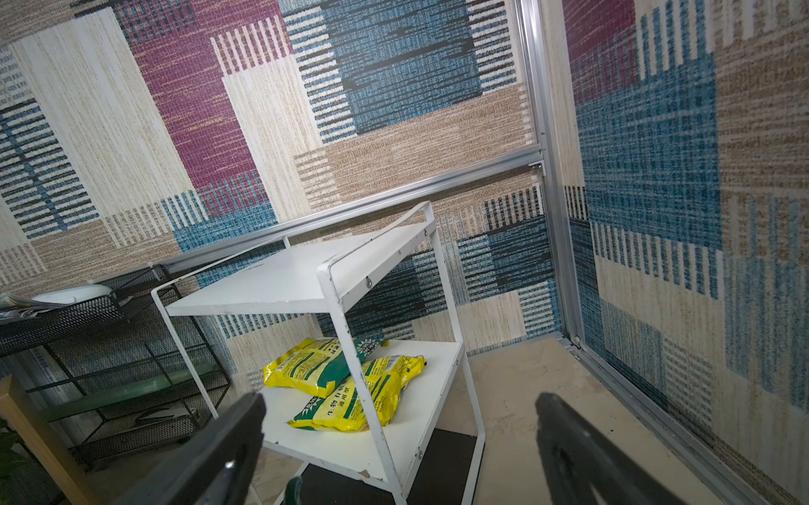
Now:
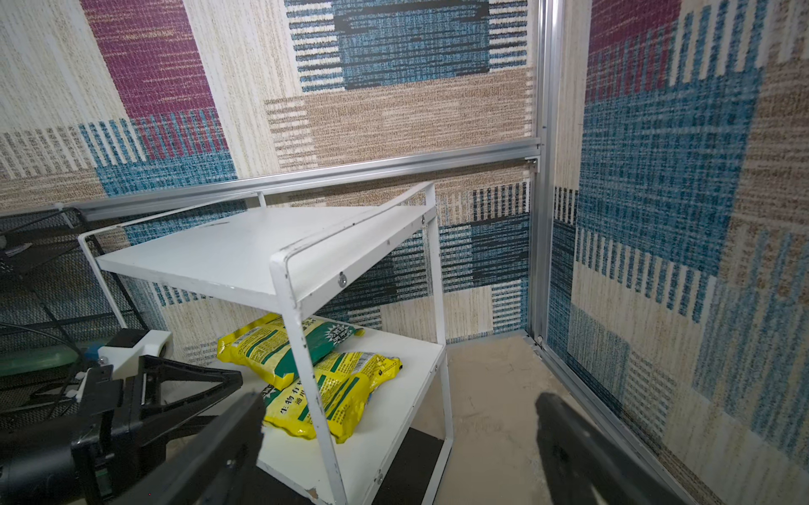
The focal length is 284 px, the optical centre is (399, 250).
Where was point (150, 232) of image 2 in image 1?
[214, 276]
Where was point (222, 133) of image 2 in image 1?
[263, 188]
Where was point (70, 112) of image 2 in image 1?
[155, 192]
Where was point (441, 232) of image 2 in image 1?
[460, 245]
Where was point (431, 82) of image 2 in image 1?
[431, 114]
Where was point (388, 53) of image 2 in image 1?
[390, 98]
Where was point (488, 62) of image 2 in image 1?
[480, 87]
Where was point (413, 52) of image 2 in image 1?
[411, 93]
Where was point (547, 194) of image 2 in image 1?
[558, 194]
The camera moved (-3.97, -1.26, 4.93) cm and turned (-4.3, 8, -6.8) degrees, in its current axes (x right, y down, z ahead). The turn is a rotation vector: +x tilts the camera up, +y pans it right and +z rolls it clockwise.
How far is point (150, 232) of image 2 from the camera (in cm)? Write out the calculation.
Same point in image 1: (214, 276)
Lens distortion: small
Without the rotation = (214, 276) rotated by (4.3, -8, 6.8) degrees = (151, 229)
Parallax in y = 229 - 232 = -3 px, too small to triangulate
Depth by eye: about 51.9 cm
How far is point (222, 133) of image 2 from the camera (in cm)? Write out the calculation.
Same point in image 1: (263, 188)
Lens distortion: small
Without the rotation = (263, 188) rotated by (4.3, -8, 6.8) degrees = (217, 139)
Parallax in y = 139 - 133 = 6 px, too small to triangulate
Depth by eye: about 47.9 cm
